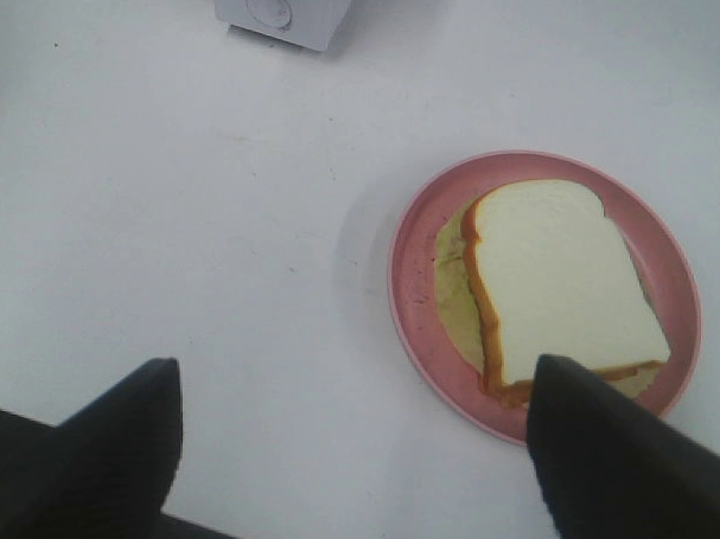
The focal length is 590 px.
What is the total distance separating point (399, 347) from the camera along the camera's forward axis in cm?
39.7

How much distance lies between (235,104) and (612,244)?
292 mm

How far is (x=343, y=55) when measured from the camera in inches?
19.14

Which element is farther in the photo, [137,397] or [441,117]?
[441,117]

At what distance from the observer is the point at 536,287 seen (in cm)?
36.8

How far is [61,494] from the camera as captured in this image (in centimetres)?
7.3

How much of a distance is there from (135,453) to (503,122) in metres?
0.438

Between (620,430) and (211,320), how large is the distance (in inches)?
13.00

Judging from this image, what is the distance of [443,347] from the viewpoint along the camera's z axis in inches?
15.33

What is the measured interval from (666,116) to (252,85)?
1.134 feet

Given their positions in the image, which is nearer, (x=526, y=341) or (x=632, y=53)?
(x=526, y=341)

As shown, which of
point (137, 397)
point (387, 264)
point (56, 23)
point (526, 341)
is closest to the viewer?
point (137, 397)

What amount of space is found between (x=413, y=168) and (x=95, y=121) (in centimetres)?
24.0

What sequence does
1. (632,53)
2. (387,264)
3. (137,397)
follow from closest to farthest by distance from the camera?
1. (137,397)
2. (387,264)
3. (632,53)

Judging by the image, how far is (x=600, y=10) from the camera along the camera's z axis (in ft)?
1.773

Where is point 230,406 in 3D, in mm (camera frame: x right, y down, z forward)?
(-80, 85, 370)

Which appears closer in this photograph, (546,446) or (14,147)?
(546,446)

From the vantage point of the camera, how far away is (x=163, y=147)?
43.6 cm

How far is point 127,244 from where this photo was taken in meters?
0.404

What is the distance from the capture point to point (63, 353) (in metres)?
0.373

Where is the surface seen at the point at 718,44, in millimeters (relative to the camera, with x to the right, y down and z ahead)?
(329, -207, 542)

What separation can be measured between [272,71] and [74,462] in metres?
0.436

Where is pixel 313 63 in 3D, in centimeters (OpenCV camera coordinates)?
(-3.8, -16.9, 48.0)
